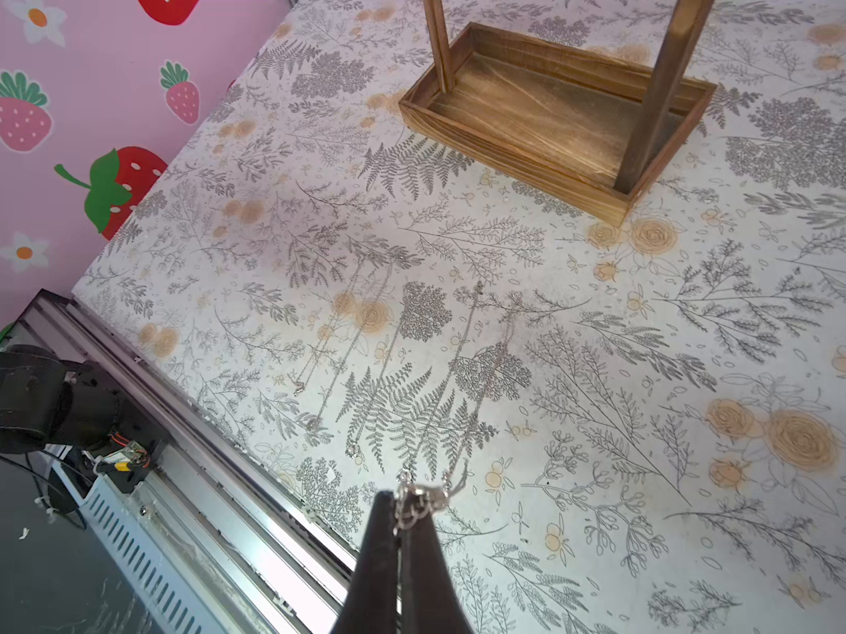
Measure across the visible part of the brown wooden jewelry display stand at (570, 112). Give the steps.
True size ≈ 32.0 cm
Edge pixels: (402, 112), (702, 112)
Size in pixels = 702 − 402 = 300 px
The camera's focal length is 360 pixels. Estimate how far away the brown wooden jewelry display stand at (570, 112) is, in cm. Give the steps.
Distance = focal length × true size / size in pixels = 360 × 32.0 / 300 = 38.4 cm
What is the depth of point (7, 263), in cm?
54.9
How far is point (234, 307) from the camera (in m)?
0.46
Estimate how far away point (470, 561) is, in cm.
28.5
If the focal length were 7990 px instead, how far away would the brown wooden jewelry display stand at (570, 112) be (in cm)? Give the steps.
Distance = focal length × true size / size in pixels = 7990 × 32.0 / 300 = 852.3 cm
